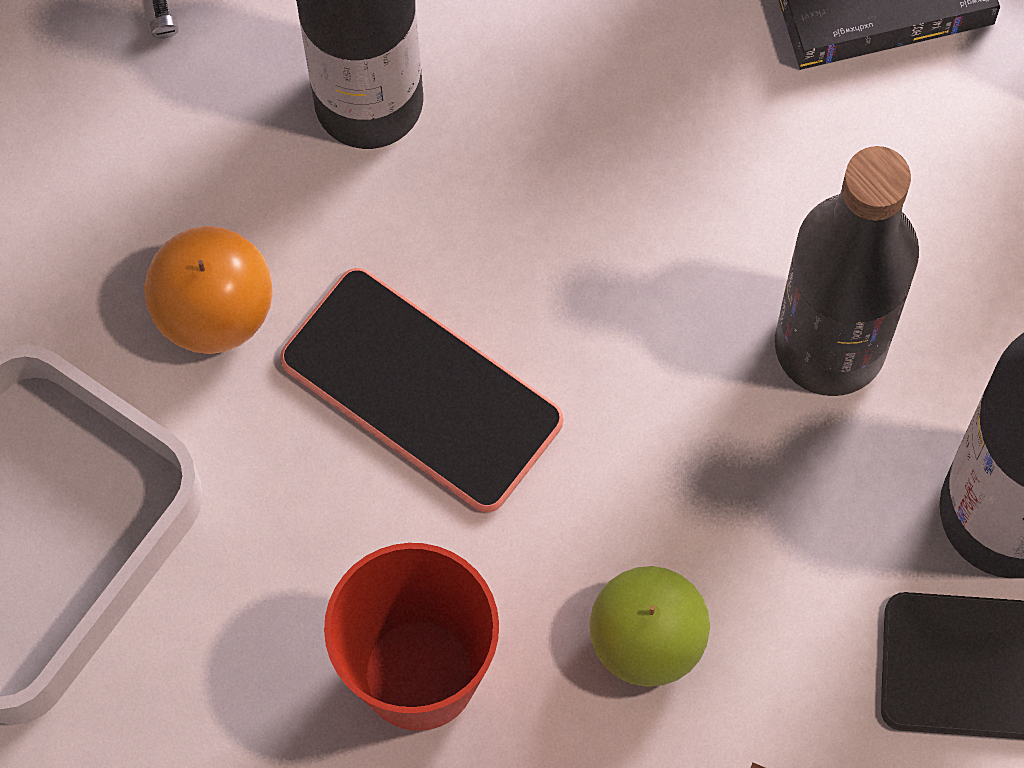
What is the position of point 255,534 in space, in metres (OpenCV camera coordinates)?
(-0.133, 0.078, 1.568)

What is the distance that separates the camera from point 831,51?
5.366 feet

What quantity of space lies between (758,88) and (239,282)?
310mm

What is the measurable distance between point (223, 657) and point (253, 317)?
17.6 centimetres

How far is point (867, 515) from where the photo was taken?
61.78 inches

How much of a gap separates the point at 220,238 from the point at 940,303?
38.3 centimetres

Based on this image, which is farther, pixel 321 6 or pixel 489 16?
pixel 489 16

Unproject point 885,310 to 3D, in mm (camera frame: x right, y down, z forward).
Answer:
(183, -36, 1474)

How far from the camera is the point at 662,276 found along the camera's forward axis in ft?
5.289

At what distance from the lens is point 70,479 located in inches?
62.02

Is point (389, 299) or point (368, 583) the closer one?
point (368, 583)

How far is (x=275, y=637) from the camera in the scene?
1.551 metres

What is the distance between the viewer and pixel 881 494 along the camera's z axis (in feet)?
5.160

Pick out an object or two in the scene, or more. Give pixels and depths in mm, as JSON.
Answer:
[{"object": "phone", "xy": [422, 389], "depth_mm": 1584}, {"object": "bottle", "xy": [849, 278], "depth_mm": 1444}]

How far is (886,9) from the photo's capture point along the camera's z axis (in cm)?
163.5

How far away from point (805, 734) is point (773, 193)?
296 millimetres

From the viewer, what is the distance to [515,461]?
1.571 meters
